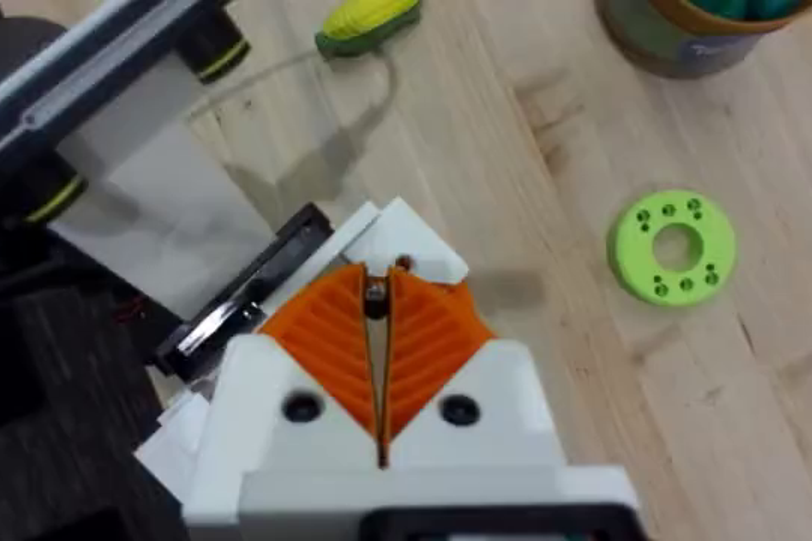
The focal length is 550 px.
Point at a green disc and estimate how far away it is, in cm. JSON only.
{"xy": [675, 208], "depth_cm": 41.1}
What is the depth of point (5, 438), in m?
1.382
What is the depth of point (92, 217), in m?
0.181
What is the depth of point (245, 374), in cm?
12.5
